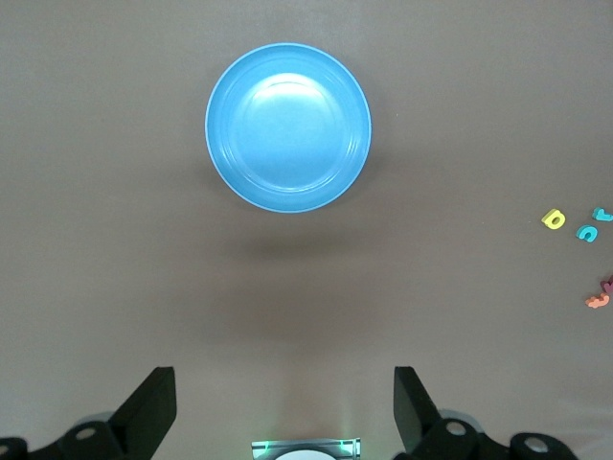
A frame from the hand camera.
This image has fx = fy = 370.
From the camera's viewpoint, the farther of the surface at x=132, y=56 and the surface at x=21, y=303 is the surface at x=21, y=303.
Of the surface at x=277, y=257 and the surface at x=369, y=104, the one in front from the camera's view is the surface at x=369, y=104.
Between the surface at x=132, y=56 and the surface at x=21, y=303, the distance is 392 millimetres.
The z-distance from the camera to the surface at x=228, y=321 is 560 millimetres.
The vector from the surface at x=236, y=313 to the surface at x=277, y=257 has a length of 112 millimetres.
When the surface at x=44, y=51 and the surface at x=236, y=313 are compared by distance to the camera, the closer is the surface at x=44, y=51.
